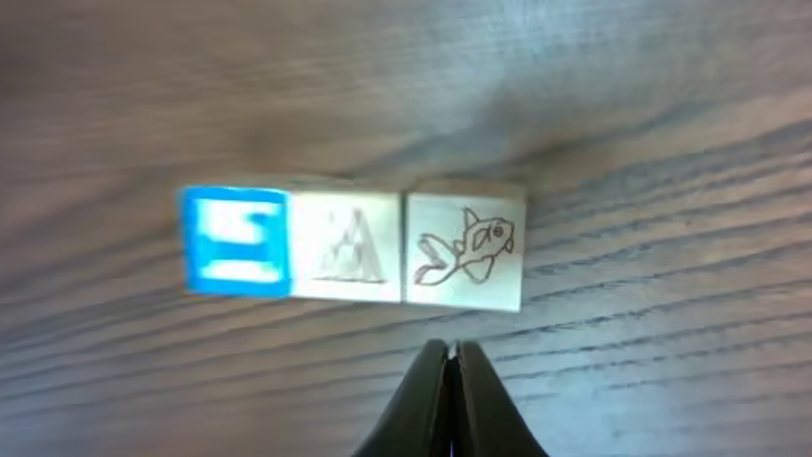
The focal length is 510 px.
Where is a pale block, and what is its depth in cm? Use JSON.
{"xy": [465, 215], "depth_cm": 12.8}
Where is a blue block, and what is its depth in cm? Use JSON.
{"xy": [237, 218], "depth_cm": 13.7}
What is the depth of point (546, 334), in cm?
16.0
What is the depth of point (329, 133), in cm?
16.1
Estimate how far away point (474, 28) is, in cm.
14.9
